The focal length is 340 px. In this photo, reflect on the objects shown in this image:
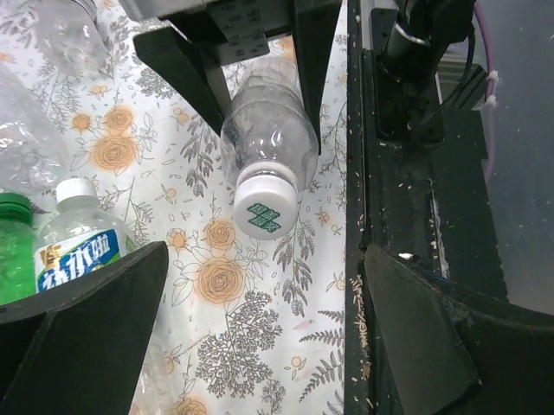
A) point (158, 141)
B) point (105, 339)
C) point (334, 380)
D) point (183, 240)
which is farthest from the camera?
point (158, 141)

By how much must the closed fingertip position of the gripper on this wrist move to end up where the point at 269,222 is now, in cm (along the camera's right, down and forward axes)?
(0.1, -1.3, 0.5)

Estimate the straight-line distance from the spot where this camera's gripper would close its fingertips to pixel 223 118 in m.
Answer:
0.10

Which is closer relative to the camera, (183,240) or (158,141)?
(183,240)

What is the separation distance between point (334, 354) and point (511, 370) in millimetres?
226

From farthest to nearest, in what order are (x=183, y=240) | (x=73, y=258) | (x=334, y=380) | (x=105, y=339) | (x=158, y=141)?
(x=158, y=141)
(x=183, y=240)
(x=334, y=380)
(x=73, y=258)
(x=105, y=339)

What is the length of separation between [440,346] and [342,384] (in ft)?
0.67

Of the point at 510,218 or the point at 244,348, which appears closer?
the point at 244,348

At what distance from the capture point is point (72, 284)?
3.70 inches

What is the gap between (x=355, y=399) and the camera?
0.863 feet

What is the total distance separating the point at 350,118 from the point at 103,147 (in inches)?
10.21

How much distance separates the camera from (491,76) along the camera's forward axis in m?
0.39

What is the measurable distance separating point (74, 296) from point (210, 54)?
0.18m

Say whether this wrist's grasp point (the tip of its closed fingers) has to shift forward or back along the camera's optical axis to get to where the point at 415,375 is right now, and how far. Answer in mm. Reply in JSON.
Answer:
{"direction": "back", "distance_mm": 50}

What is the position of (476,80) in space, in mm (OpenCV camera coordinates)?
(241, -152, 392)

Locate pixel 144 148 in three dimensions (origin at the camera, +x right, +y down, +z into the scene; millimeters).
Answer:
(-127, -63, 343)

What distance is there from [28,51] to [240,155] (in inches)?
14.84

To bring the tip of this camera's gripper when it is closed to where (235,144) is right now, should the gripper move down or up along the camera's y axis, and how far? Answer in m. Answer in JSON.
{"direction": "up", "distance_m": 0.054}

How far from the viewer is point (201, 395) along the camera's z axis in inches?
10.06

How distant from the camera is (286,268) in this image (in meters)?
0.30

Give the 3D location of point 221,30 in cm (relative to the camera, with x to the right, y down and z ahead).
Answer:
(-2.8, -10.3, 19.2)

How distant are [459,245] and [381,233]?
71 mm

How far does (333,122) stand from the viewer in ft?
1.19

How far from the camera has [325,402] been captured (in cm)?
25.6

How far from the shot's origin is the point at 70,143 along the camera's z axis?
13.52 inches

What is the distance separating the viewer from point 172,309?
0.28 meters

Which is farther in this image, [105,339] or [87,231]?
[87,231]
